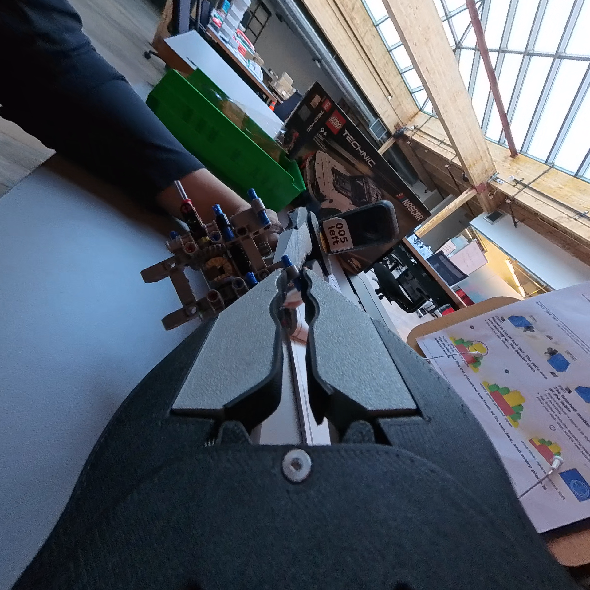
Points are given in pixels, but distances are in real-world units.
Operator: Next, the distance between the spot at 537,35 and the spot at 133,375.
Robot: Looks like 7.596 m.
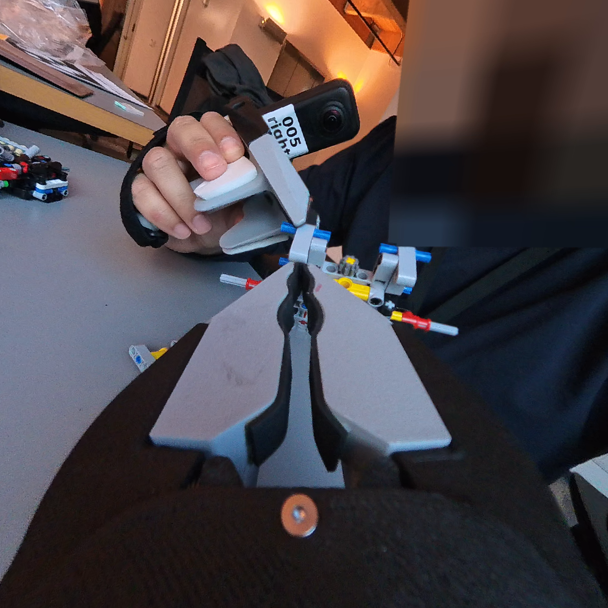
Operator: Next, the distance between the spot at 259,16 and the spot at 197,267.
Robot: Looks like 6.142 m.
